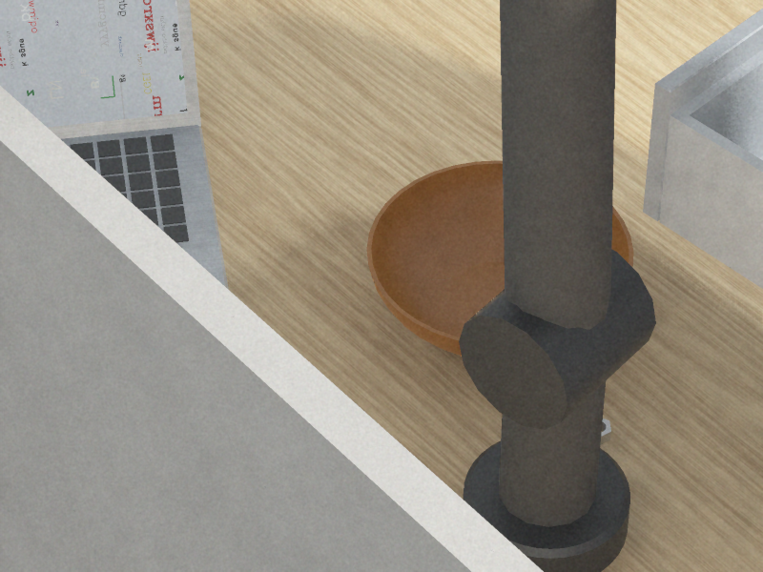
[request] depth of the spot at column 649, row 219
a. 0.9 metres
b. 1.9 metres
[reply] b
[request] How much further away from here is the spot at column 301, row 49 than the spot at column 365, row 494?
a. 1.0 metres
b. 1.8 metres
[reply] a
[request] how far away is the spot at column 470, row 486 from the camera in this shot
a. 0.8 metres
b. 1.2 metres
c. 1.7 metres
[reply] c
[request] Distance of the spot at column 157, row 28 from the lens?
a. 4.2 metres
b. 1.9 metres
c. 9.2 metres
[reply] b
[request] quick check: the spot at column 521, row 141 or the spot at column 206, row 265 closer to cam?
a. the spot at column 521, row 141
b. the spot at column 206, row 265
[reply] a
